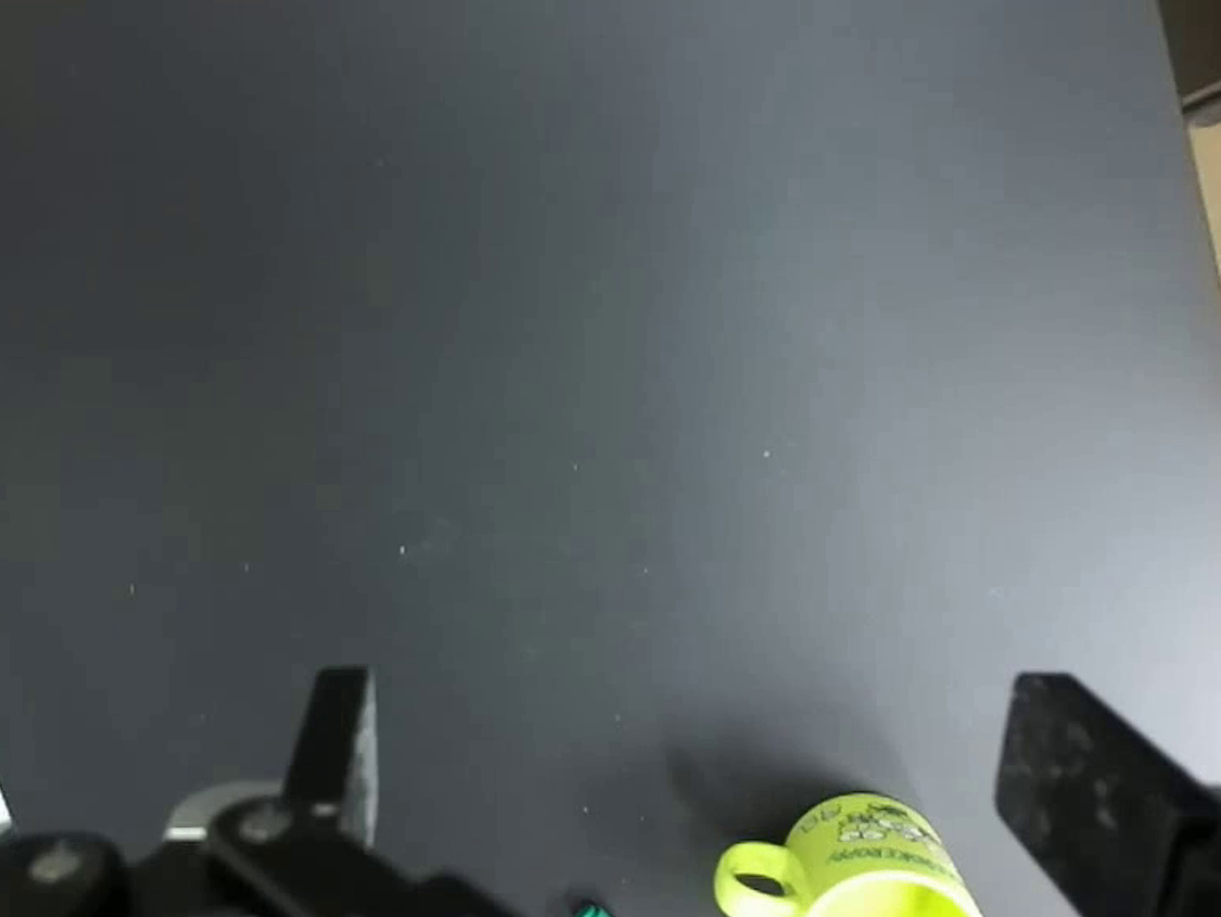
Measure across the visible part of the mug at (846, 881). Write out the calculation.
Real size: about 11.0 cm
Edges: (714, 881), (961, 881)
Size in the image = 961 - 714 = 247 px
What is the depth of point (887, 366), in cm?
56.1
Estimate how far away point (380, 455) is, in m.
0.612
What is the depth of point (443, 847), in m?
0.657
